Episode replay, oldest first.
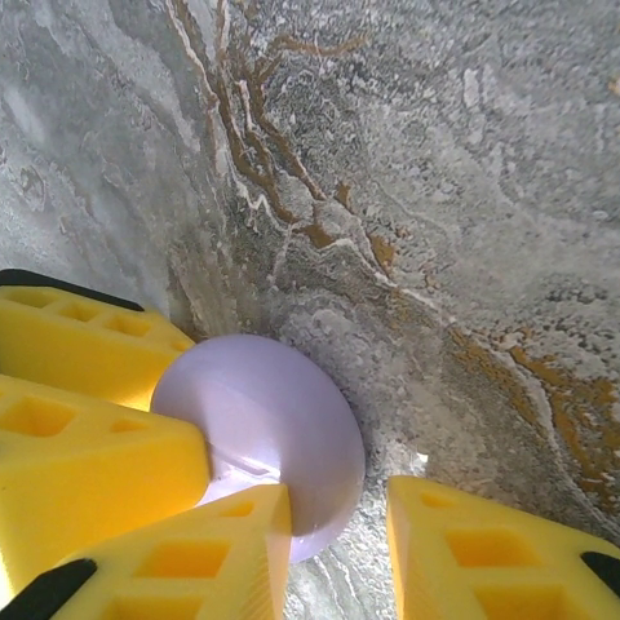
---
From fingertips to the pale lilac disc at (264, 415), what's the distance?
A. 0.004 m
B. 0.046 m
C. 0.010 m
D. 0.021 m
D
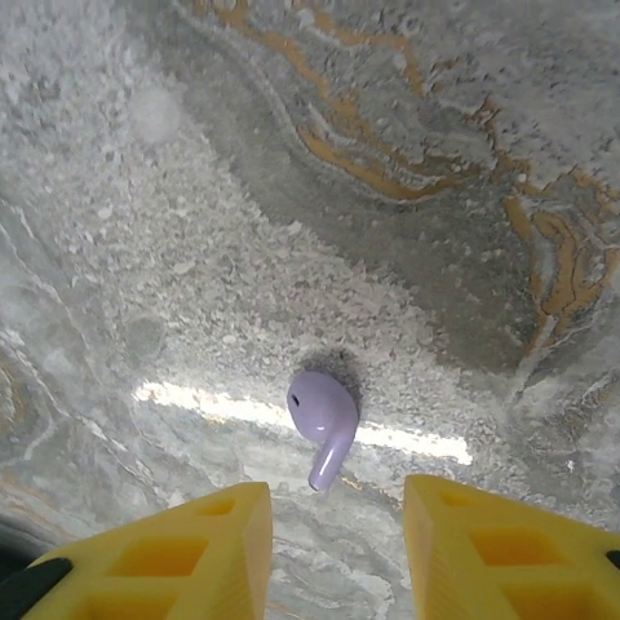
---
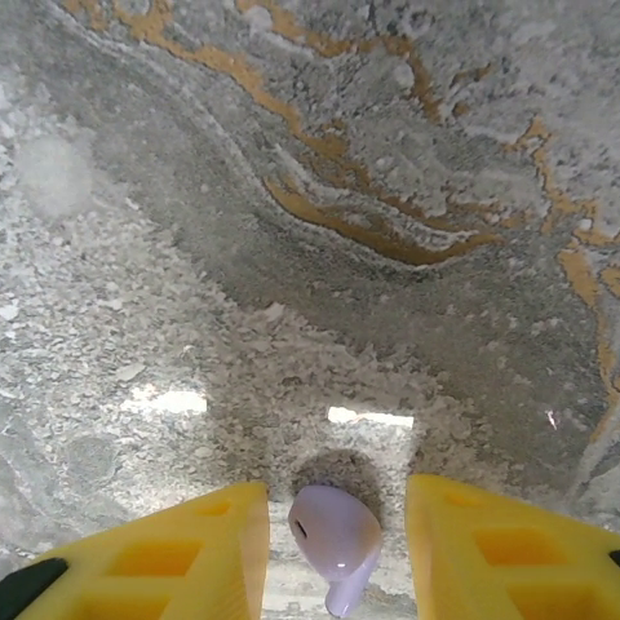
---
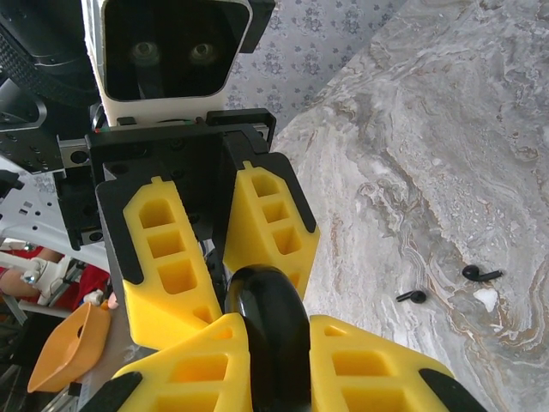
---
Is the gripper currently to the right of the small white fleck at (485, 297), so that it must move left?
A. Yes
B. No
B
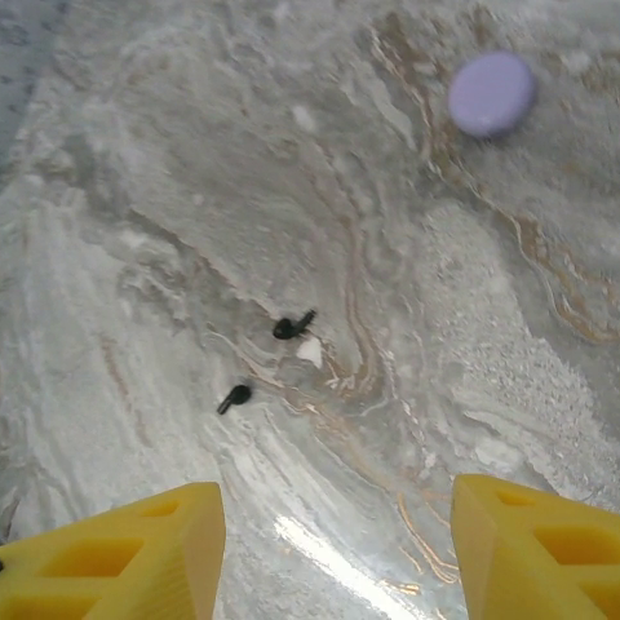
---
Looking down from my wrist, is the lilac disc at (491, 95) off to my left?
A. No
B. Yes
A
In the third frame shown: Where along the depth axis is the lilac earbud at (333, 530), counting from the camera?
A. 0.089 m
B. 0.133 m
A
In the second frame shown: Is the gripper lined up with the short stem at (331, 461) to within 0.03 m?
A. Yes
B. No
A
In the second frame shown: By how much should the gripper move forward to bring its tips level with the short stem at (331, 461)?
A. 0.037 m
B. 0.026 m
B
